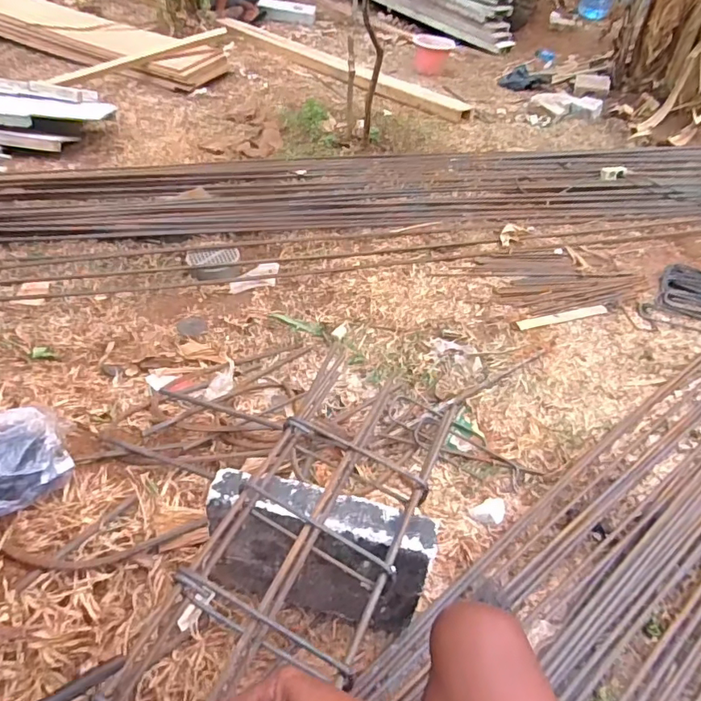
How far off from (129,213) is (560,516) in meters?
1.87

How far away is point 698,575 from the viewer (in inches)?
39.74

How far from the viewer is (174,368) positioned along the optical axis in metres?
1.33

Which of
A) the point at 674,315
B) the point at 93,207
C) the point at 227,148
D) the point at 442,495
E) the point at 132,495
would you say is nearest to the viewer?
the point at 132,495

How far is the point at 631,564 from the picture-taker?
99.5 cm

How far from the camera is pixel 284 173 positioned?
92.48 inches

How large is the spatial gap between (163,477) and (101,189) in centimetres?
166.0

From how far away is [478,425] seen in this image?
4.304 feet

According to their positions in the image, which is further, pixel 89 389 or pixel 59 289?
pixel 59 289

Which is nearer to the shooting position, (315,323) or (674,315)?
(315,323)

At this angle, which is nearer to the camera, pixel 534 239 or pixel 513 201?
pixel 534 239

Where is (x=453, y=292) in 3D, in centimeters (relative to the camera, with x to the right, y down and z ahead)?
(34.4, -19.6, 172.4)

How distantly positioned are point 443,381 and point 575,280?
0.81 metres

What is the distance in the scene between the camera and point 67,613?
772 mm

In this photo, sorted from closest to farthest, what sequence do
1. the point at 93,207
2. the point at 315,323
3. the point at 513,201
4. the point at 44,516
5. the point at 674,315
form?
the point at 44,516
the point at 315,323
the point at 674,315
the point at 93,207
the point at 513,201

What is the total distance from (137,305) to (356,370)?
0.71 m

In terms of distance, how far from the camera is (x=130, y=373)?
131.3cm

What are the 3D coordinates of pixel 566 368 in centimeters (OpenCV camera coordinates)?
(61.5, 5.2, 146.2)

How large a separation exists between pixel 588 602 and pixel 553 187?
82.92 inches

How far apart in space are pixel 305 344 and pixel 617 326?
100.8 centimetres

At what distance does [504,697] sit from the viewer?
526 mm

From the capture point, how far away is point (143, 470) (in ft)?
3.38

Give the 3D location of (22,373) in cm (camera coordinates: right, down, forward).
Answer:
(-75.3, 5.3, 118.2)
